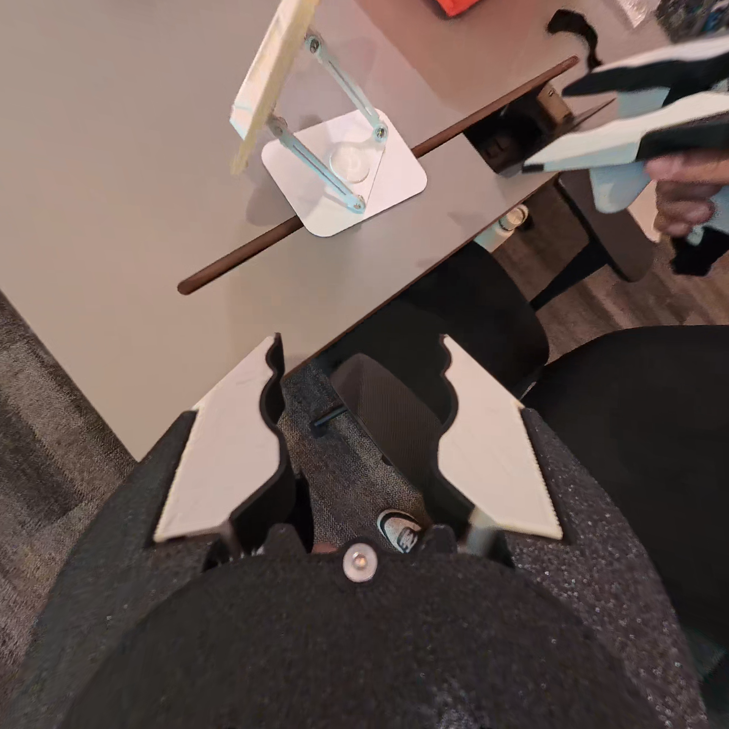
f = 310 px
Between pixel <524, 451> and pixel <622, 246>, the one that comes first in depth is pixel <524, 451>.
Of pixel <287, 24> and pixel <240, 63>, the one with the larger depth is pixel <240, 63>.
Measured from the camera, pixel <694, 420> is 0.402 m away.
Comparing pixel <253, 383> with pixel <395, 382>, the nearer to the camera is pixel <253, 383>.
